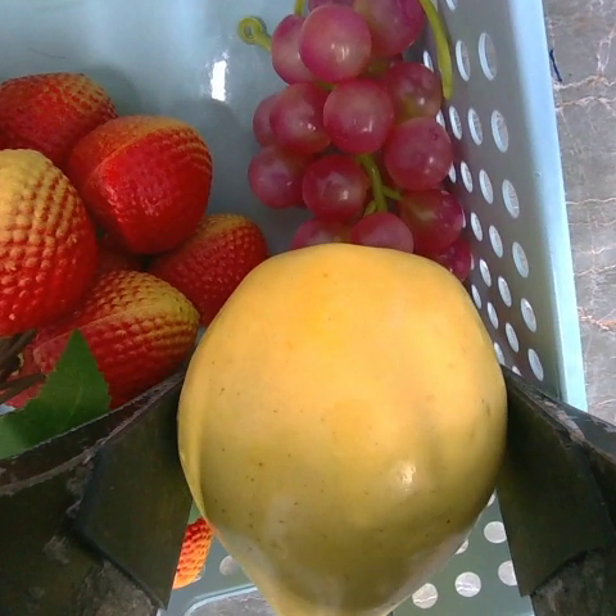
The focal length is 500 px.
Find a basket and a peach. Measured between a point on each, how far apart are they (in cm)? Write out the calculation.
Basket: pixel (537, 194), depth: about 9.7 cm
Peach: pixel (344, 385), depth: about 8.6 cm
Gap in the image plane: about 5.1 cm
Depth gap = 9.7 - 8.6 = 1.1 cm
Distance = sqrt(gap in the image plane^2 + depth gap^2) = sqrt(5.1^2 + 1.1^2) = 5.2 cm
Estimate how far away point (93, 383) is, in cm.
10.2
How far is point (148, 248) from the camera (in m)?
0.13
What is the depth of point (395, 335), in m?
0.09
